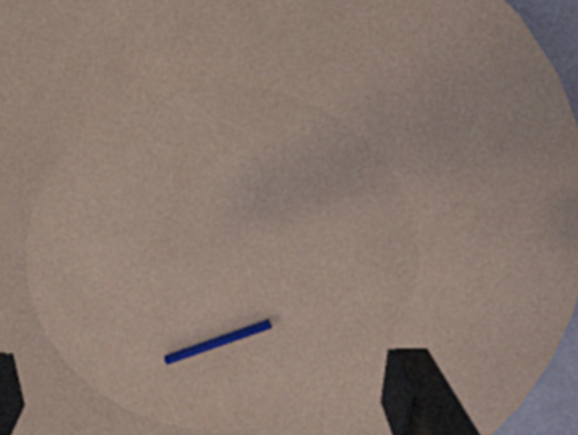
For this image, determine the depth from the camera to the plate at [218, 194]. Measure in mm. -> Estimated at 205mm.
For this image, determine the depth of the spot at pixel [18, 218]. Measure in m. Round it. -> It's about 0.20m away.
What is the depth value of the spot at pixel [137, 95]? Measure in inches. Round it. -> Its depth is about 7in.
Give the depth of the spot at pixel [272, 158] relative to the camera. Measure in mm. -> Roughly 202mm.
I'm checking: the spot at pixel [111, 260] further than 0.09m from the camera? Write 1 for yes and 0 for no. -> 1
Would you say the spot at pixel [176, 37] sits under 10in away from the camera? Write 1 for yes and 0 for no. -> 1
